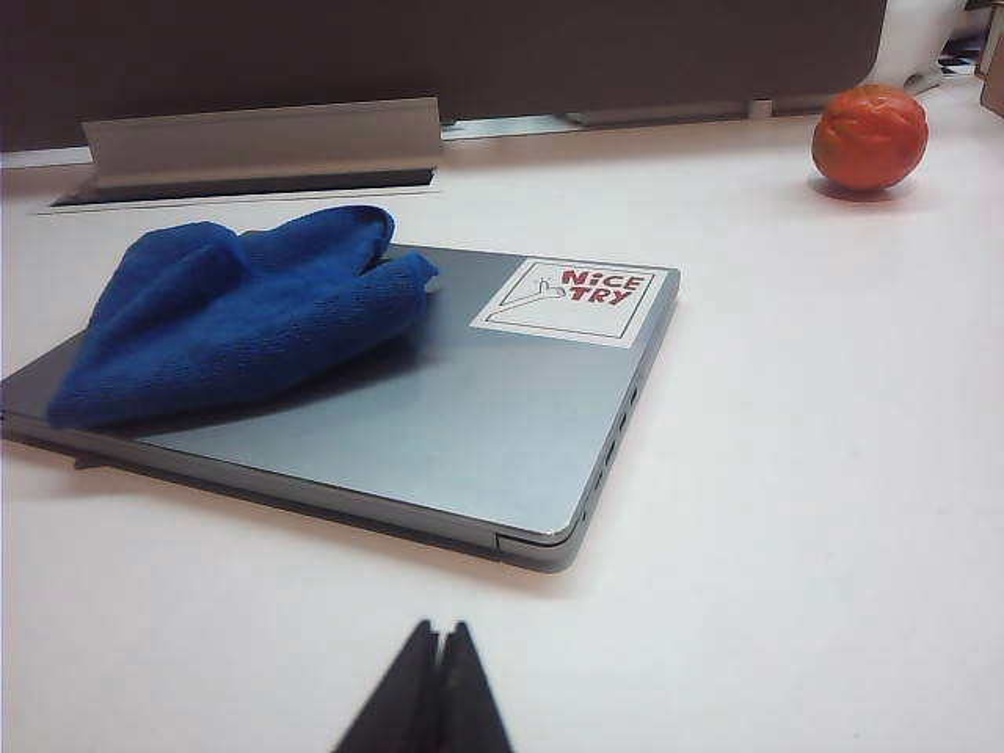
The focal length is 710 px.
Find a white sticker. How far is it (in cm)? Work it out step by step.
Pixel: (598, 305)
Edge pixels: (501, 289), (648, 309)
Span in pixels = √((648 - 501)² + (309 - 289)²) = 148 px
Actual span ≈ 8.8 cm
Distance = focal length · actual span / span in pixels = 710 · 8.8 / 148 = 42.2 cm
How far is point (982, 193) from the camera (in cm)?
53.3
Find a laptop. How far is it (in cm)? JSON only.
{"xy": [468, 435], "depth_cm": 31.2}
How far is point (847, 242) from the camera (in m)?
0.48
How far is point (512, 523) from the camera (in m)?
0.27
